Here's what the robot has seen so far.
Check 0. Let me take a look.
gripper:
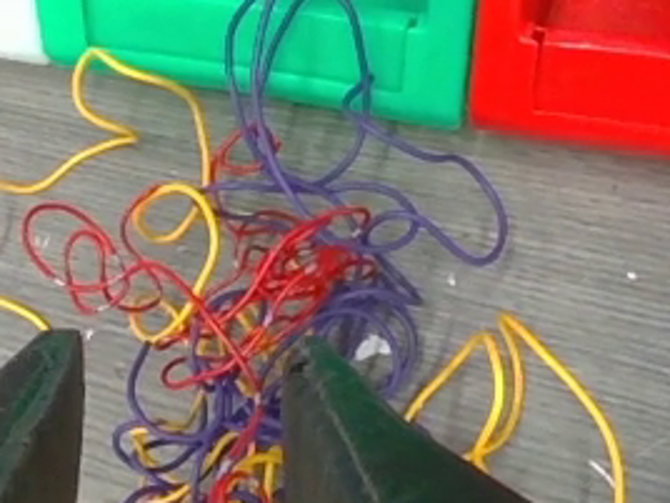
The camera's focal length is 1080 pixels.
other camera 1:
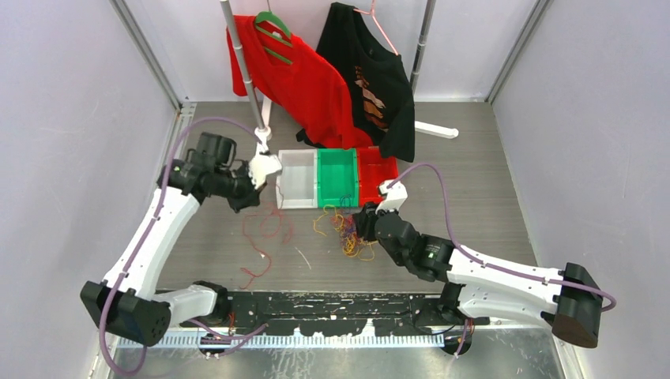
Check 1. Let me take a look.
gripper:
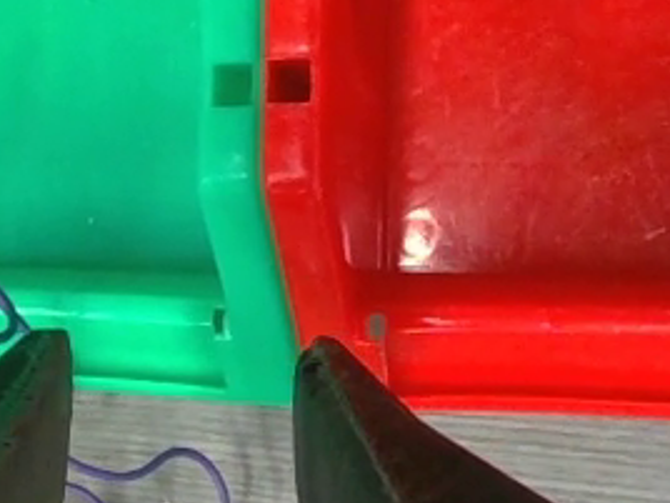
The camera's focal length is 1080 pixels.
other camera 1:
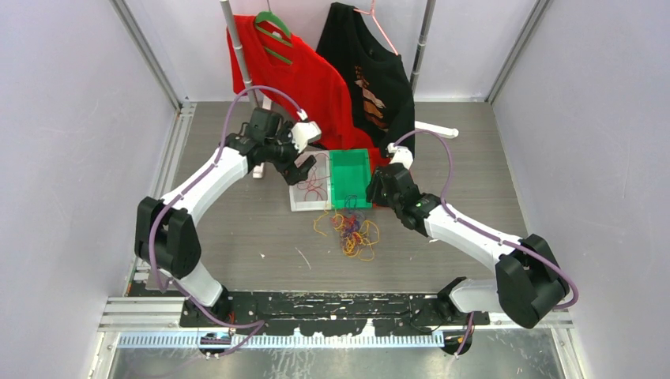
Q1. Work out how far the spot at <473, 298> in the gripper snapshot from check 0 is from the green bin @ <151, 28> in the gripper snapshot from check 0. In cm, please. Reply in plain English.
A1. roughly 11.3 cm

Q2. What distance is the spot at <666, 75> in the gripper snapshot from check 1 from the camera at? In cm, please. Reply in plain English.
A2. Roughly 23.2 cm from the viewpoint.

